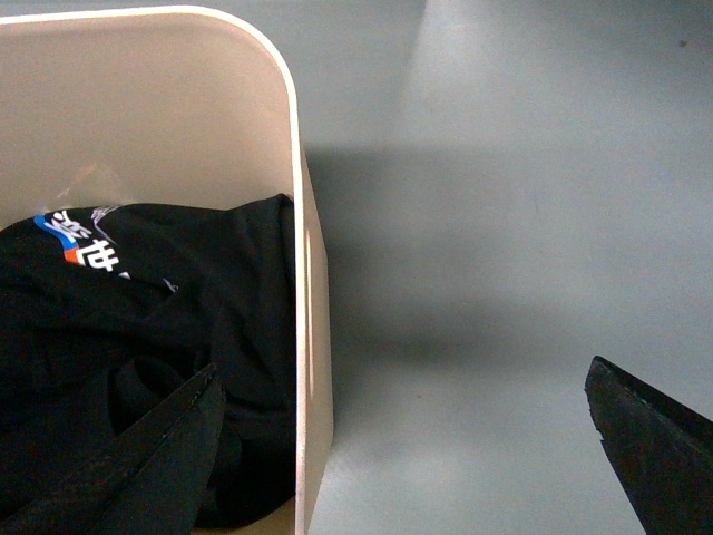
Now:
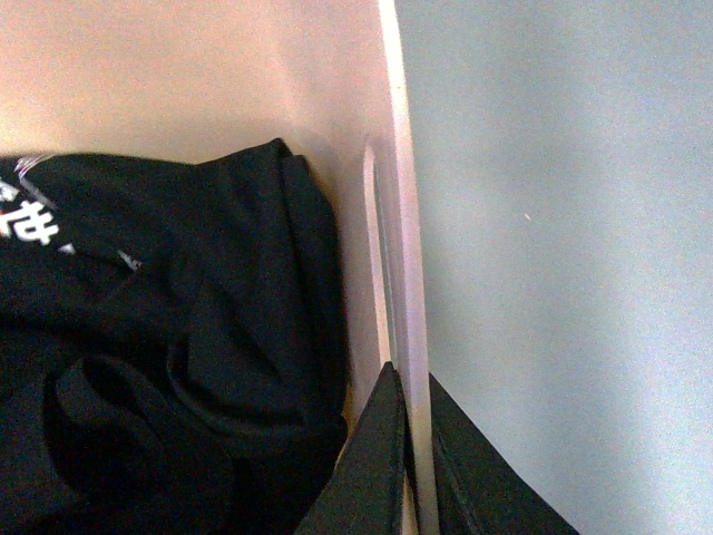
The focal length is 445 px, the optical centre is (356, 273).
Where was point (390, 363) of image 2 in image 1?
on the gripper
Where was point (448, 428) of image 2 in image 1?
on the gripper
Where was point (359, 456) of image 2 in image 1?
on the gripper
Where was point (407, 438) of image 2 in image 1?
on the gripper
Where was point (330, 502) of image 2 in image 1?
on the gripper
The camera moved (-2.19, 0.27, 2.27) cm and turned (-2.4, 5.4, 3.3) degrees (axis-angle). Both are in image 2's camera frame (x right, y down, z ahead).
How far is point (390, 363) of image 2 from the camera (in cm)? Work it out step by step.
In image 1: it moves with the camera, so can't triangulate
Depth by eye ≈ 9.2 cm
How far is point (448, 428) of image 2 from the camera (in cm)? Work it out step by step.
In image 1: it moves with the camera, so can't triangulate
Depth by eye ≈ 7.5 cm
